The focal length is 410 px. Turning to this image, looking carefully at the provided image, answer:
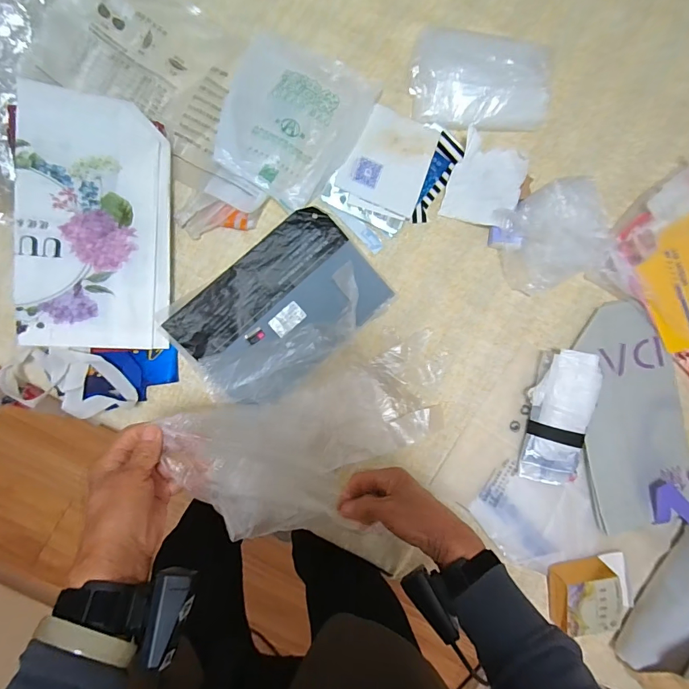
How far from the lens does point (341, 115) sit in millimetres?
556

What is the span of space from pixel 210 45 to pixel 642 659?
104.7 cm

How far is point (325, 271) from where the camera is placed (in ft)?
1.938

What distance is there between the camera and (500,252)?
2.035ft

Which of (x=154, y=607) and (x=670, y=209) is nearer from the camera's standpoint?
(x=154, y=607)

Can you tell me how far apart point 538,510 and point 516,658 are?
1.043ft

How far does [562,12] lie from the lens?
0.586 meters

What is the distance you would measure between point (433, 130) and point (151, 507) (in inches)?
23.11

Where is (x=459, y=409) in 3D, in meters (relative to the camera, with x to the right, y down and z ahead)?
(0.178, 0.100, 0.626)

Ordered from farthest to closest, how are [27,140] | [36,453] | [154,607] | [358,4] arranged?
[36,453]
[358,4]
[27,140]
[154,607]

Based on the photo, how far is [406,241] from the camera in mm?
611

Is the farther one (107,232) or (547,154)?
(547,154)

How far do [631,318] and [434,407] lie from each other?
1.108 ft

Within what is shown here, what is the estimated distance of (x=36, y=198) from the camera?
1.686 feet

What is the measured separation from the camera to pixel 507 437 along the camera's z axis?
62.9 centimetres

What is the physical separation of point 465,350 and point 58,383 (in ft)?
1.867

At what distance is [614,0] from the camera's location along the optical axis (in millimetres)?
582

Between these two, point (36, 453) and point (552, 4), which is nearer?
point (552, 4)

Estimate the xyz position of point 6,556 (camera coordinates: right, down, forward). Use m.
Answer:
(-0.820, 0.517, 1.015)

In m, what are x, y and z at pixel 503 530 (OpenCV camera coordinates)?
(0.243, 0.283, 0.613)

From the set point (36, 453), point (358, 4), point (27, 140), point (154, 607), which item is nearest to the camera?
point (154, 607)

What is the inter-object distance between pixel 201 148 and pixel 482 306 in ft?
1.523

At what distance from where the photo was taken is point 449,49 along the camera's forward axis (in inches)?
22.72
